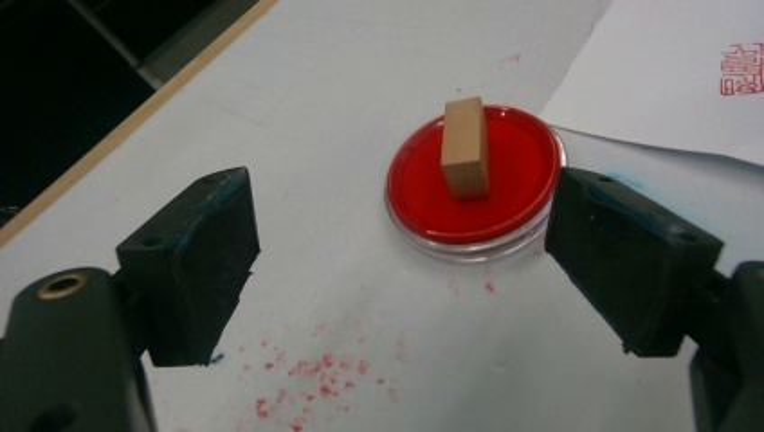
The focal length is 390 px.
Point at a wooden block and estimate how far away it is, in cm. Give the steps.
Position in the image: (465, 134)
Edges: (464, 99), (464, 198)
Size in pixels = 198 − 99 = 99 px
True size ≈ 4.1 cm
Depth = focal length × true size / size in pixels = 390 × 4.1 / 99 = 16.2 cm
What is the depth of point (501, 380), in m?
0.133
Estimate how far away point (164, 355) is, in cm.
7.4
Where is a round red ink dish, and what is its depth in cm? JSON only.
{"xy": [476, 229], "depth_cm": 15.4}
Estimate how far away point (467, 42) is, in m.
0.249
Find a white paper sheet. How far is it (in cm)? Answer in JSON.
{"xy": [662, 89], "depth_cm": 17.4}
